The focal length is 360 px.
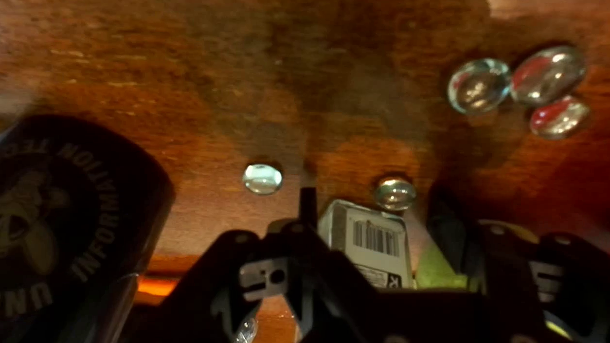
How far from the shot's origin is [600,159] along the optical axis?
0.462 feet

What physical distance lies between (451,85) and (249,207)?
11.5 cm

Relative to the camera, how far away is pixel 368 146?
14.8cm

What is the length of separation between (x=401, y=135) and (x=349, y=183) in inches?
1.44

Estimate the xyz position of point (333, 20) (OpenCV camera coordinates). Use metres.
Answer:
(0.009, -0.046, 0.109)

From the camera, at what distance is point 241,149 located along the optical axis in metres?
0.156

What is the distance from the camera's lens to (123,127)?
15.3cm

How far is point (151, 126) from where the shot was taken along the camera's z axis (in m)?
0.151

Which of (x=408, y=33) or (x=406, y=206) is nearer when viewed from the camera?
(x=408, y=33)

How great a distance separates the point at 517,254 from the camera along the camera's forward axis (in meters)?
0.102

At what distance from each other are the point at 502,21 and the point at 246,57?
80 mm

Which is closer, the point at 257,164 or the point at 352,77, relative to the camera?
the point at 352,77

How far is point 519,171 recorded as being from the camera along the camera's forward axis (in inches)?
5.93

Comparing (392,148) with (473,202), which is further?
(473,202)

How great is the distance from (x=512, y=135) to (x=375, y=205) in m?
0.067

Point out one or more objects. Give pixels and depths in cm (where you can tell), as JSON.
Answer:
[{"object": "clear glass bead", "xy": [394, 193]}, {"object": "yellow-green tennis ball", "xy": [437, 272], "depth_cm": 17.8}, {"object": "barcode", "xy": [377, 238], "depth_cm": 16.1}]

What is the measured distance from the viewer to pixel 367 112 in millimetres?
134

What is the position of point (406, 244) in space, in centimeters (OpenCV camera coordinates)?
(4.7, 3.4, 16.4)
